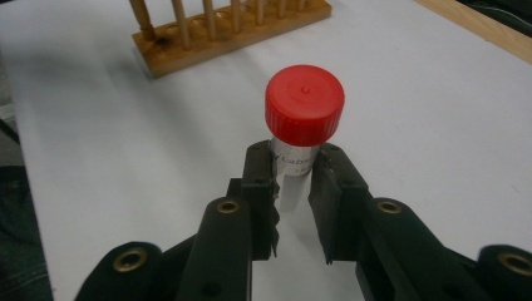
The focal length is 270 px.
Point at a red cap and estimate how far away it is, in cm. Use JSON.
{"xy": [305, 97], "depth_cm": 7.3}
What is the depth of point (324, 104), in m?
0.072
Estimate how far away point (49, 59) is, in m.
0.302
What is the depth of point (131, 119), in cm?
25.8
